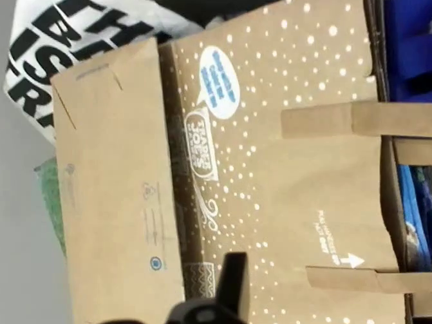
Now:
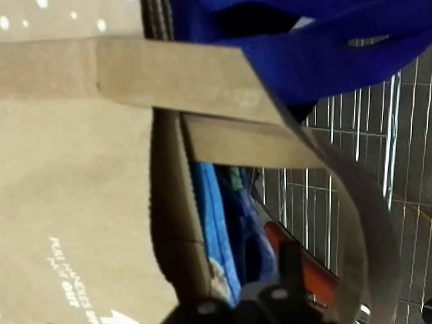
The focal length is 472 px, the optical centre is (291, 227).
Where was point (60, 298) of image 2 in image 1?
[317, 248]
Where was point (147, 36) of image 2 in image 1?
[379, 100]
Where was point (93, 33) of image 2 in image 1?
[349, 100]
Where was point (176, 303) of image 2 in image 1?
[391, 246]
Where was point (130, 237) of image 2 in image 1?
[364, 207]
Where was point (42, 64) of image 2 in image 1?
[319, 117]
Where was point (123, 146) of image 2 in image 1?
[363, 157]
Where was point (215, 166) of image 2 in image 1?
[410, 166]
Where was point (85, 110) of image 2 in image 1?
[342, 140]
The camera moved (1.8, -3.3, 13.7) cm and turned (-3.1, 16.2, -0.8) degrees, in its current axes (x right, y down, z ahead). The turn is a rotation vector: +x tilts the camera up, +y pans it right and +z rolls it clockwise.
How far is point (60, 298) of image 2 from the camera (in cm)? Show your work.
Same point in image 1: (317, 248)
Lens distortion: small
With the camera's turn undone = (317, 248) rotated by (3.1, -16.2, 0.8) degrees = (182, 222)
Parallax in x = 182 - 60 = 122 px
Pixels from centre = 182 - 291 = -109 px
Depth = (focal length * move right - pixels from centre * move ahead) / parallax = (472 * 1.8 - (-109) * 13.7) / 122 = (849.6 - (-1493.3)) / 122 = 2342.9 / 122 = 19.2 cm
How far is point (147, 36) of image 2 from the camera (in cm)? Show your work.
Same point in image 1: (379, 100)
Lens distortion: small
With the camera's turn undone = (379, 100) rotated by (3.1, -16.2, 0.8) degrees = (247, 74)
Parallax in x = 247 - 147 = 100 px
Pixels from centre = 247 - 291 = -44 px
Depth = (focal length * move right - pixels from centre * move ahead) / parallax = (472 * 1.8 - (-44) * 13.7) / 100 = (849.6 - (-602.8)) / 100 = 1452.4 / 100 = 14.5 cm
